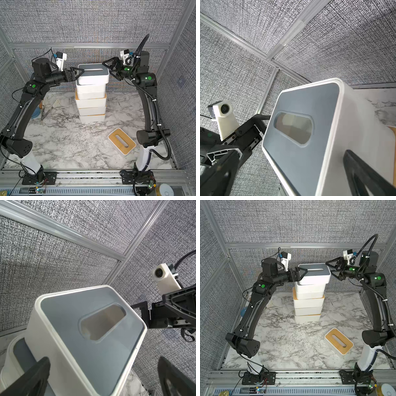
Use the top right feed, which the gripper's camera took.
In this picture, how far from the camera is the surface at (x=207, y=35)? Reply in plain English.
The surface at (x=207, y=35) sits about 63.9 cm away.
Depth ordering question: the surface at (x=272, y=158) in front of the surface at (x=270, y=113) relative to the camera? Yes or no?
yes
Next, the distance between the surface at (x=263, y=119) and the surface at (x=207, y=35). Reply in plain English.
Best guess: 71.7 cm.
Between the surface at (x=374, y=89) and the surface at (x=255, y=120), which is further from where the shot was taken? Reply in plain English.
The surface at (x=374, y=89) lies farther out.
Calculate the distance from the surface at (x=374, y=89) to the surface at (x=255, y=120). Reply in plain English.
Around 57.1 cm.
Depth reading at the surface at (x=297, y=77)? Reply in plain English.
About 88.9 cm from the camera.
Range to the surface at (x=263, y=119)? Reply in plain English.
The surface at (x=263, y=119) sits about 29.5 cm away.
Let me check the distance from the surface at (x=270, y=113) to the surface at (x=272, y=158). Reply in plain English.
That's roughly 67.7 cm.
